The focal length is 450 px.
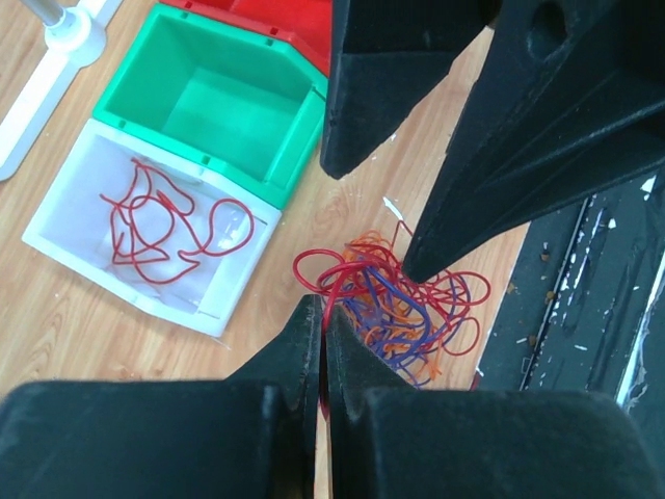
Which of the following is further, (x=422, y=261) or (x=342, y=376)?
(x=422, y=261)

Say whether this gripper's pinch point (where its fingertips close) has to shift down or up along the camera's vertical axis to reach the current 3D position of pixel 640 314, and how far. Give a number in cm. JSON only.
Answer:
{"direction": "down", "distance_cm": 3.1}

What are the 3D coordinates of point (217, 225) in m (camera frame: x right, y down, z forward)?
(-0.103, -0.022, 0.399)

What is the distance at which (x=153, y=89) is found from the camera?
0.425 m

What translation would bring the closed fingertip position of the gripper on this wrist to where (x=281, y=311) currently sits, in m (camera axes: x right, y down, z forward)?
(-0.043, 0.035, 0.250)

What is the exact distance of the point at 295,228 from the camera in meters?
0.413

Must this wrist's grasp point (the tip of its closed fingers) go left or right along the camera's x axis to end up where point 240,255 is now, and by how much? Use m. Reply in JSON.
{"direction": "left", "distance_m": 0.074}

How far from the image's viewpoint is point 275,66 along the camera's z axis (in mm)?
389

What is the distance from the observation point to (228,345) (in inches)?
15.79

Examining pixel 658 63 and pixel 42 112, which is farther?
pixel 42 112

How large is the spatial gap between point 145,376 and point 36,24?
44.0 centimetres

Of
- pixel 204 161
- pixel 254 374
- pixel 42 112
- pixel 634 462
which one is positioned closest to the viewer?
pixel 634 462

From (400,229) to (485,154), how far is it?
0.296m

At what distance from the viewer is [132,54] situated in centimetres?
39.2

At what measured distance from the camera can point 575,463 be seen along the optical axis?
0.103ft

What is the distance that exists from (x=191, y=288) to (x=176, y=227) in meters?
0.063

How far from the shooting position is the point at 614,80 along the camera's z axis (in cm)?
10.4

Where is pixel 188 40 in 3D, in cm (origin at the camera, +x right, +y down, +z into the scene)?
(-13.5, -19.6, 41.7)

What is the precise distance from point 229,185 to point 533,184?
0.274m

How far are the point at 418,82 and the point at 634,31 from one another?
7.6cm

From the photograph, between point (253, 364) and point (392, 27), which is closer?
point (253, 364)

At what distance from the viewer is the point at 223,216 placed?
1.299ft

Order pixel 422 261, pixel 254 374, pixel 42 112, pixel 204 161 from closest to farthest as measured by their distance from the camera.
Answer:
1. pixel 254 374
2. pixel 422 261
3. pixel 204 161
4. pixel 42 112

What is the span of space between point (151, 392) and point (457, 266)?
366mm

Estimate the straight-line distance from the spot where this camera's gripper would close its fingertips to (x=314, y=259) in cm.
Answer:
25.6

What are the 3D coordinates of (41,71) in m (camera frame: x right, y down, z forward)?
(-0.317, -0.194, 0.479)

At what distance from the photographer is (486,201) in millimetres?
118
